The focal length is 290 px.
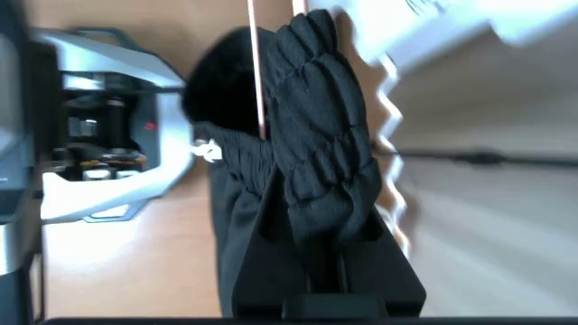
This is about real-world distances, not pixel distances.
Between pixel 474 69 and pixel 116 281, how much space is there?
1457mm

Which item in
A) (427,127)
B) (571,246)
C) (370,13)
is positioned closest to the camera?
(571,246)

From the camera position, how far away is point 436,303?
1115 millimetres

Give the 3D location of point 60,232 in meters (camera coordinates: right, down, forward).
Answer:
(-0.874, 0.273, 1.103)

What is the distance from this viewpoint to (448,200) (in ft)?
3.254

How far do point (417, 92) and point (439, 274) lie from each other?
68.3 cm

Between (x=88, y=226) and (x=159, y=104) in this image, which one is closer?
(x=159, y=104)

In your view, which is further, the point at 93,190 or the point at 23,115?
the point at 93,190

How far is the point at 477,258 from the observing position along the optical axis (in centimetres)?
88.0

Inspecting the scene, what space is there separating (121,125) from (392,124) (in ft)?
3.490

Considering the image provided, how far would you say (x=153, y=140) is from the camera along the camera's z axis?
3.005 feet

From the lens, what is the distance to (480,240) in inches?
33.90

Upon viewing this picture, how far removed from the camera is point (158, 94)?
0.894m

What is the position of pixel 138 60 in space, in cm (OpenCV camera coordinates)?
(-45.7, -30.9, 88.7)

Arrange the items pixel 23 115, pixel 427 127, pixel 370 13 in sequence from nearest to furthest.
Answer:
pixel 23 115
pixel 370 13
pixel 427 127

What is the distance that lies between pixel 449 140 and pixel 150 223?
115.0 centimetres

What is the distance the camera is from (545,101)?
25.26 inches

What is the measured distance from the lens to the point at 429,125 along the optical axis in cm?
105.0

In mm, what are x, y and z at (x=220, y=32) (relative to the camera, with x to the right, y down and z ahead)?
(-265, -514, 1152)

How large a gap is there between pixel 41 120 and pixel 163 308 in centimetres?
110.8

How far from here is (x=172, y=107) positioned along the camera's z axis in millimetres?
903

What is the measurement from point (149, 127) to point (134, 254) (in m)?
0.576
